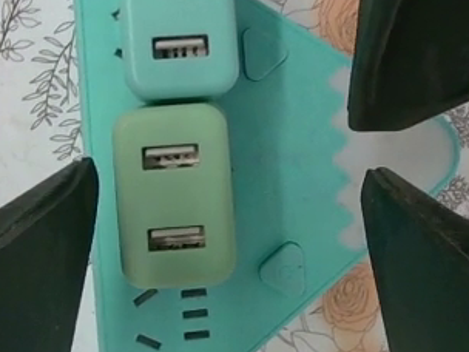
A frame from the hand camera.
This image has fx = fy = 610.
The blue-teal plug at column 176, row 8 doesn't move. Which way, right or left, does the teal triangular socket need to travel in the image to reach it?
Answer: Left
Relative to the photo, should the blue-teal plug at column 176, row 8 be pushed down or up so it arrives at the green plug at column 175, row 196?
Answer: Down
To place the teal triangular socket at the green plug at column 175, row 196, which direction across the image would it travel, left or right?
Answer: Left
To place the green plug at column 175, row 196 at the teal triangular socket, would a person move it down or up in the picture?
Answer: Up
